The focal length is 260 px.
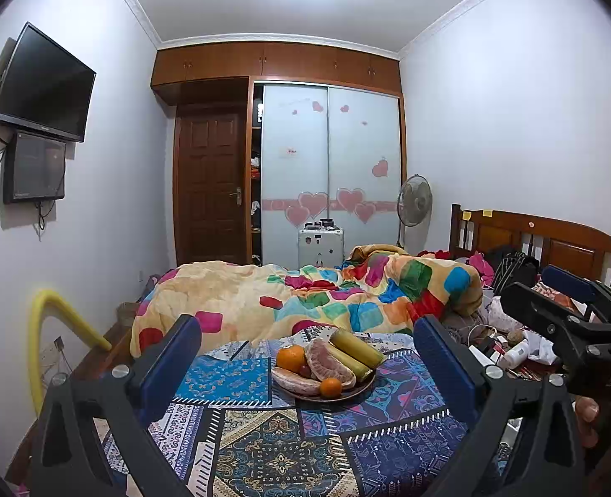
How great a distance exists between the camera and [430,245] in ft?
6.812

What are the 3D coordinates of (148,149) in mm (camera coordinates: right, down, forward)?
(-1520, -939, 2015)

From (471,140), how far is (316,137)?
53.20 inches

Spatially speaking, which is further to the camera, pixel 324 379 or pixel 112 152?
pixel 112 152

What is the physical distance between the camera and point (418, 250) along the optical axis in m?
2.244

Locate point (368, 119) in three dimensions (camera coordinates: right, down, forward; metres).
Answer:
(0.617, -1.249, 2.233)

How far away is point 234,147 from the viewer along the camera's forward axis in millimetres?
2622

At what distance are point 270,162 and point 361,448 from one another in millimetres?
2226

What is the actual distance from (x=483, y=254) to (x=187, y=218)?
2.840 meters

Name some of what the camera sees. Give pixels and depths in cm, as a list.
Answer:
- patterned cloth [265,446]: 28.1 cm
- brown plate [363,388]: 38.3 cm

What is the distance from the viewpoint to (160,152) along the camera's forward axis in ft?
7.703

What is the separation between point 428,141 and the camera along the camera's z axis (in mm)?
1947

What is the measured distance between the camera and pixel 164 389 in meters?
0.075

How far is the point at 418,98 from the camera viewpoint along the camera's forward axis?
6.439 feet

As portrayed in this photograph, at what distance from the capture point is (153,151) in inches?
84.38

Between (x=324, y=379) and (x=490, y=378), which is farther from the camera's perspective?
(x=324, y=379)

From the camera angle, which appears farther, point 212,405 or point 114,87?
point 114,87

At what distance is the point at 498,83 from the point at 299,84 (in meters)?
1.734
